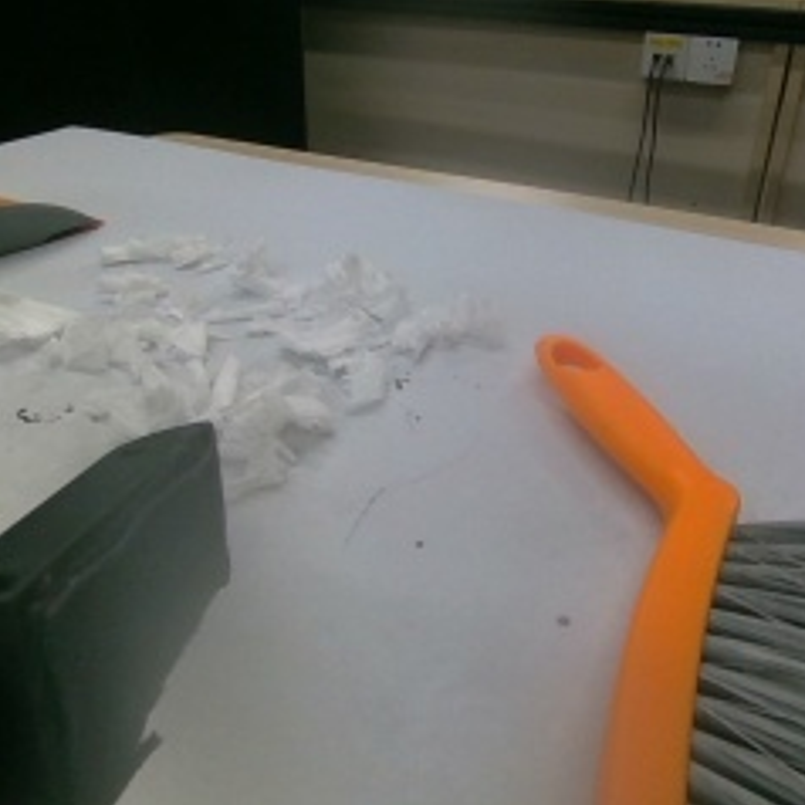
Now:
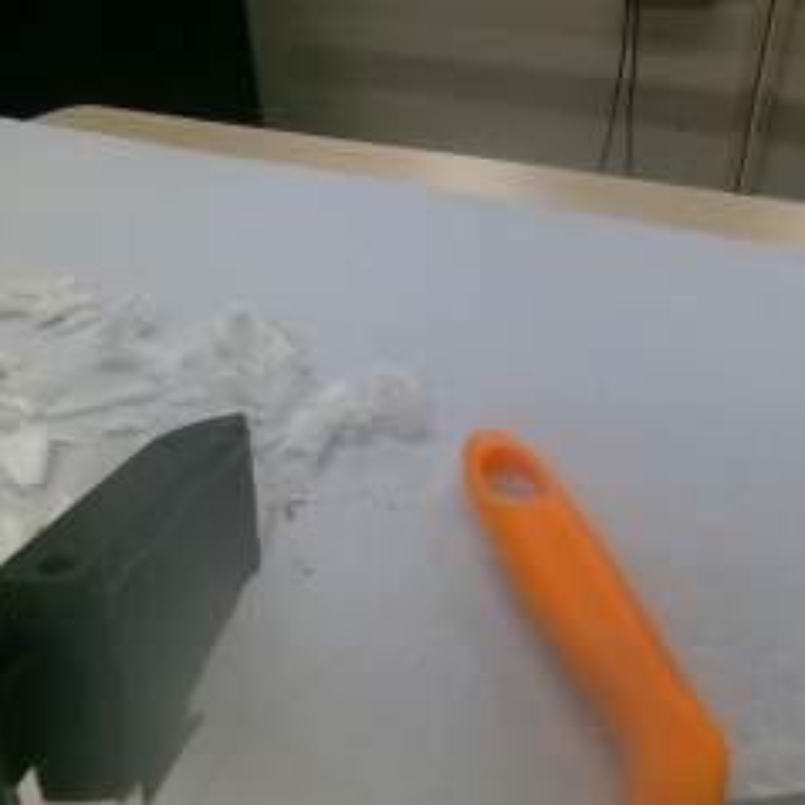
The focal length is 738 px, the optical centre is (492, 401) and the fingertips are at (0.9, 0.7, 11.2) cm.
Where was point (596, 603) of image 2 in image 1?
[644, 426]
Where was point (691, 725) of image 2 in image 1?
[715, 489]
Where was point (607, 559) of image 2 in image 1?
[651, 408]
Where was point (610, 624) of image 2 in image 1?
[654, 437]
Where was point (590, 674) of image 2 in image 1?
[638, 469]
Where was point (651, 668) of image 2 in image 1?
[685, 460]
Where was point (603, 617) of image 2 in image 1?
[649, 433]
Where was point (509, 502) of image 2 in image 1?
[574, 371]
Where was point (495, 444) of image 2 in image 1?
[561, 341]
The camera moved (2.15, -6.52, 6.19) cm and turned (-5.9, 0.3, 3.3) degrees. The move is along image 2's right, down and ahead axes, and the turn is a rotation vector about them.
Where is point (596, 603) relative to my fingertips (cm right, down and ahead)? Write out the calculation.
Same point in image 1: (644, 426)
Lens distortion: small
Without the rotation = (644, 426) rotated by (5.9, -0.3, -3.3) degrees = (639, 341)
Shift in y = 341 - 603 = -262 px
Pixels from centre = 341 - 401 = -60 px
Depth = (focal length * move down - pixels from centre * move ahead) / shift = (738 * (-6.52) - (-60) * 6.19) / (-262) = (-4811.76 - (-371.4)) / (-262) = -4440.36 / (-262) = 16.9 cm
Right of the camera = (x - centre x) * depth / focal length = (596 - 492) * 16.9 / 738 = 2.4 cm
Down from the camera = (y - centre y) * depth / focal length = (603 - 401) * 16.9 / 738 = 4.6 cm
Offset = (right, down, depth) - fingertips = (2.4, 4.6, 16.9) - (0.9, 0.7, 11.2) = (1.5, 3.9, 5.7) cm
Would closing now pinch that exact spot? no
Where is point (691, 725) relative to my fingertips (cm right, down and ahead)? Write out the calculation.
Same point in image 1: (715, 489)
Lens distortion: small
Without the rotation = (715, 489) rotated by (5.9, -0.3, -3.3) degrees = (712, 400)
Shift in y = 400 - 725 = -325 px
Pixels from centre = 400 - 401 = -1 px
Depth = (focal length * move down - pixels from centre * move ahead) / shift = (738 * (-6.52) - (-1) * 6.19) / (-325) = (-4811.76 - (-6.19)) / (-325) = -4805.57 / (-325) = 14.8 cm
Right of the camera = (x - centre x) * depth / focal length = (691 - 492) * 14.8 / 738 = 4.0 cm
Down from the camera = (y - centre y) * depth / focal length = (725 - 401) * 14.8 / 738 = 6.5 cm
Offset = (right, down, depth) - fingertips = (4.0, 6.5, 14.8) - (0.9, 0.7, 11.2) = (3.1, 5.8, 3.6) cm
Would closing now pinch that exact spot? no
